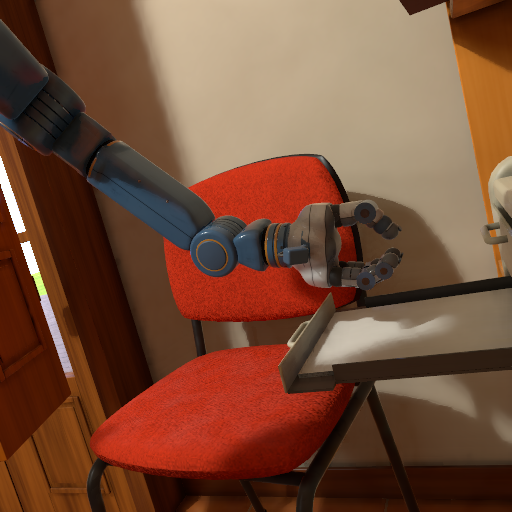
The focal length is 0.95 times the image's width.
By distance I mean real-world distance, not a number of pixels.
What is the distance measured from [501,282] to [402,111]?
41.8cm

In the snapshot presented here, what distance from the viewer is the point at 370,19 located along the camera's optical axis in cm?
92.2

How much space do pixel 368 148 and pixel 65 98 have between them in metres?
0.587

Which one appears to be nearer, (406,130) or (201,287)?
(406,130)

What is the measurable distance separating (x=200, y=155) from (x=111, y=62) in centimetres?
30.6

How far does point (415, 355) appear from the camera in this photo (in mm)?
529

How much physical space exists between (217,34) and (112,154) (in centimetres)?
51.7

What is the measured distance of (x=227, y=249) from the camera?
25.04 inches

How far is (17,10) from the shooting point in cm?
111.4

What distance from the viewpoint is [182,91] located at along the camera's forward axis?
42.89 inches

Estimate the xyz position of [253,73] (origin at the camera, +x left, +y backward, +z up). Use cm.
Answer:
(0.5, -102.4, 38.4)

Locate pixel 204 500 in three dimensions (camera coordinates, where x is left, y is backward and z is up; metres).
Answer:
(0.138, -1.310, -0.657)

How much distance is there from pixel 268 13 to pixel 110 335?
2.667 ft

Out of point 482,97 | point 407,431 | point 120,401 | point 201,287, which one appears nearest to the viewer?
point 482,97

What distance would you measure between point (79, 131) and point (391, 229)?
42.4cm

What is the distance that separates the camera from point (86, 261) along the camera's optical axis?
1168mm

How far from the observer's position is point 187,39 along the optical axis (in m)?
1.057

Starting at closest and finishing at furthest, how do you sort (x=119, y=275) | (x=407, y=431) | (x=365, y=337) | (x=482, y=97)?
1. (x=365, y=337)
2. (x=482, y=97)
3. (x=407, y=431)
4. (x=119, y=275)

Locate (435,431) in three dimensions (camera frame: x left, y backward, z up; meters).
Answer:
(-0.393, -1.067, -0.384)

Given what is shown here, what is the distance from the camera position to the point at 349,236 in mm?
837

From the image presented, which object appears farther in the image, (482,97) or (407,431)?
(407,431)

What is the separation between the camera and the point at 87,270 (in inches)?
45.89

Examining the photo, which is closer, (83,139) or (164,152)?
(83,139)
